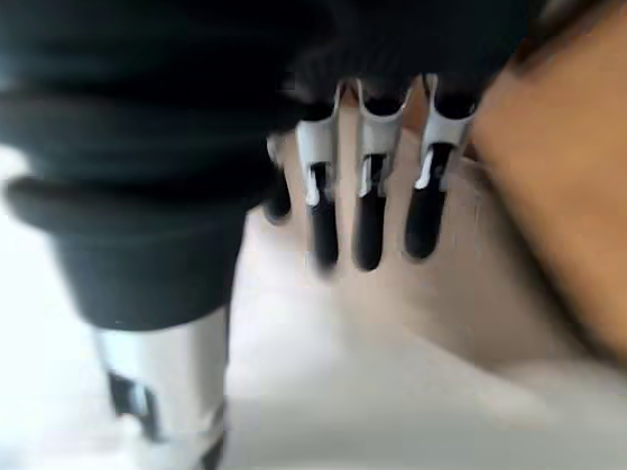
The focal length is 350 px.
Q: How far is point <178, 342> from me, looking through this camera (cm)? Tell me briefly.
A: From where the picture was taken, point <178, 342> is about 8.3 centimetres away.
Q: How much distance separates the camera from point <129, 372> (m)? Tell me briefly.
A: Looking through the camera, point <129, 372> is about 0.088 metres away.
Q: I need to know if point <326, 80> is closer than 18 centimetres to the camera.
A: Yep.
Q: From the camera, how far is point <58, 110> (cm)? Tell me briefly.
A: The camera sees point <58, 110> at a depth of 4.9 centimetres.
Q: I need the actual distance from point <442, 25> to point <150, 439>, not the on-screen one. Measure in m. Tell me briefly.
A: The Euclidean distance from point <442, 25> to point <150, 439> measures 0.134 metres.
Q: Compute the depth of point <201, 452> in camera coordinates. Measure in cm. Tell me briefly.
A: The estimated depth of point <201, 452> from the camera is 12.1 centimetres.
